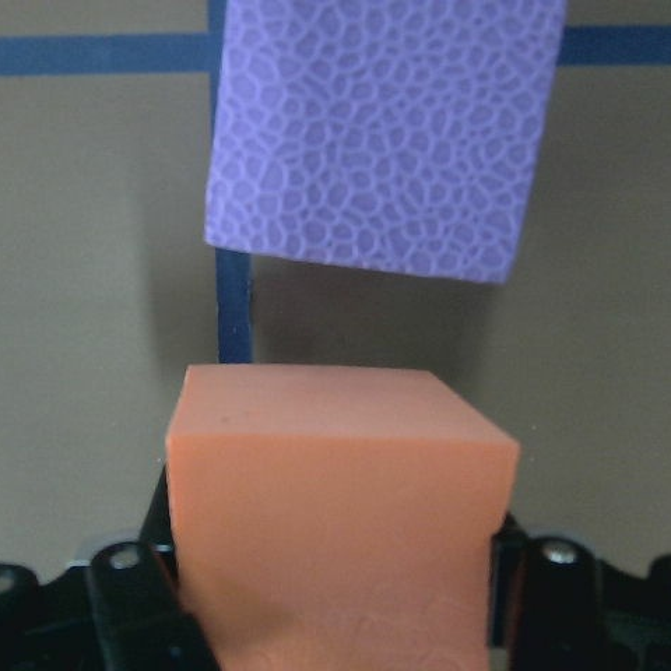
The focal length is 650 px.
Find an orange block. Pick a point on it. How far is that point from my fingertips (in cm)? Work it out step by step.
Where the fingertips would meet: at (318, 492), depth: about 15.9 cm
Orange block: at (338, 495), depth: about 10.9 cm
Ahead = object depth - fingertip depth = 10.9 - 15.9 = -5.0 cm
Right of the fingertips: about 0.0 cm
Down from the fingertips: about -1.2 cm
Distance = sqrt(ahead^2 + right^2 + down^2) = sqrt((-5.0)^2 + 0.0^2 + (-1.2)^2) = 5.1 cm
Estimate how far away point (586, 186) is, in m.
0.182
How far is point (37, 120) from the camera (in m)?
0.179
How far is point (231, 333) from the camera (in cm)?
19.3
